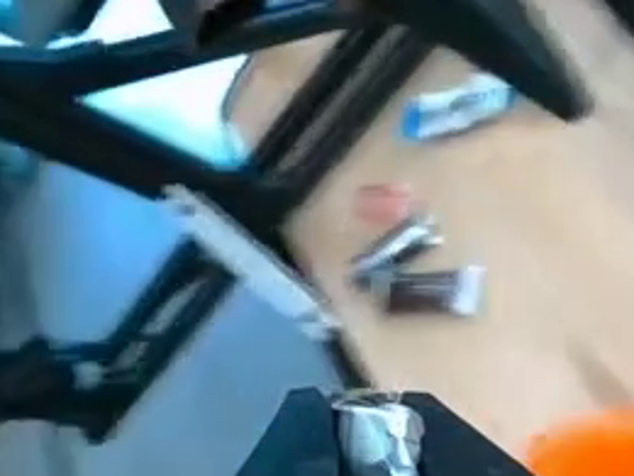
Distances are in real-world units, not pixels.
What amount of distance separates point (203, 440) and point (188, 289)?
1.410 m

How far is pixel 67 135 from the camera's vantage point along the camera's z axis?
517mm

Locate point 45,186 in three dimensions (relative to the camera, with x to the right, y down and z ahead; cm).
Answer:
(-108.5, -20.0, 316.9)

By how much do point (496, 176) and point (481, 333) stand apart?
102mm

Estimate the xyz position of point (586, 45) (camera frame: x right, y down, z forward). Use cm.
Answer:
(16.5, -11.7, 49.5)

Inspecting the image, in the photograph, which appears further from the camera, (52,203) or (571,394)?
(52,203)

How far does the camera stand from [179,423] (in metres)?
2.087

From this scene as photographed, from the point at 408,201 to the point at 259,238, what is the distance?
0.138 m

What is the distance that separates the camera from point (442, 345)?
0.499 m

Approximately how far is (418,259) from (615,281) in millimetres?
141

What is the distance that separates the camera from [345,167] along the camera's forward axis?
61.4 cm

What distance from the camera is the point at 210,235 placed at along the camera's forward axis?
0.576m

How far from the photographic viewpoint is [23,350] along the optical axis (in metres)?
0.682

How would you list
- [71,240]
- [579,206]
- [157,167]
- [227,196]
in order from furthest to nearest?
[71,240], [227,196], [157,167], [579,206]

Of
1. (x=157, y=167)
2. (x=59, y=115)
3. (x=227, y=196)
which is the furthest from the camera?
(x=227, y=196)

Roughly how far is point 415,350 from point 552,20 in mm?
229

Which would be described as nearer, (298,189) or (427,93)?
(427,93)

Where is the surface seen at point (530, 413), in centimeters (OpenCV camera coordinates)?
(12.0, 9.9, 44.2)

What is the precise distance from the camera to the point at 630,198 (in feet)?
1.448

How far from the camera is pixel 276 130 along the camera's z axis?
65.2 centimetres

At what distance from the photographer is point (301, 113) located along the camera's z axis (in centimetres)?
64.0

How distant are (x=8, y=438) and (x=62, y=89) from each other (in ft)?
8.495

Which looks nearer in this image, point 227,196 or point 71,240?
point 227,196
